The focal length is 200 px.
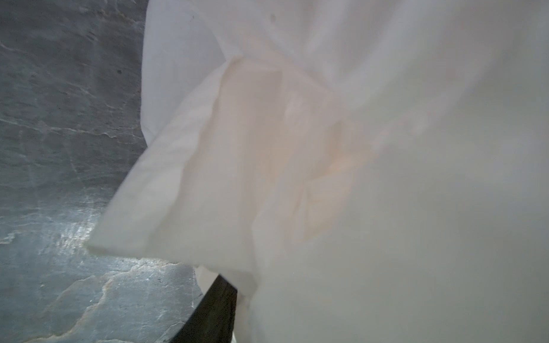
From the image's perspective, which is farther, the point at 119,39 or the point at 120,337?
the point at 120,337

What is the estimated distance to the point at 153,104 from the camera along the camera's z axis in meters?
0.118

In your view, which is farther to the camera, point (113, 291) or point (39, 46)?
point (113, 291)

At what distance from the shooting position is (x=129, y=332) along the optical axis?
0.136 metres

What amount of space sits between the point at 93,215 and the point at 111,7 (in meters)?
0.106

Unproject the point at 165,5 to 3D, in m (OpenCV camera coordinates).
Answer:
(-0.063, -0.089, 0.111)

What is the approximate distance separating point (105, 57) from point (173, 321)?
0.543 ft

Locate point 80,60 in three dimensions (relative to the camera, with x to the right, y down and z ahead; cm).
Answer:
(-10.0, -5.3, 10.0)

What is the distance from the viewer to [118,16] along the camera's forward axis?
0.104 m

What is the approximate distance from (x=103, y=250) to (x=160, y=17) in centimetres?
13.1

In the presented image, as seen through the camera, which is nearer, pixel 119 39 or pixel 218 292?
pixel 218 292

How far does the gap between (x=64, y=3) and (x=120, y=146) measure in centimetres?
6.7

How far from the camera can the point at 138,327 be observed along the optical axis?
0.138 metres

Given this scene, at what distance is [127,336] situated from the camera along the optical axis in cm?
13.6

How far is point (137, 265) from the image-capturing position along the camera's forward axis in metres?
0.131

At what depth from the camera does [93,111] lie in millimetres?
106

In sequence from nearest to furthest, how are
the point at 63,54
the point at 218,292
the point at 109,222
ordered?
the point at 218,292, the point at 63,54, the point at 109,222

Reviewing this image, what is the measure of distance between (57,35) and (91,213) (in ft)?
0.283

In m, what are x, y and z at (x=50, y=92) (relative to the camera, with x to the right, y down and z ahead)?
(-0.112, -0.037, 0.098)

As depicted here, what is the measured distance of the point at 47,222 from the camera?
10.7cm

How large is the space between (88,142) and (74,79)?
0.099 feet

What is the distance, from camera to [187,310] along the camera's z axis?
0.499 ft

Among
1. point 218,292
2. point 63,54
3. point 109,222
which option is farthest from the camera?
point 109,222
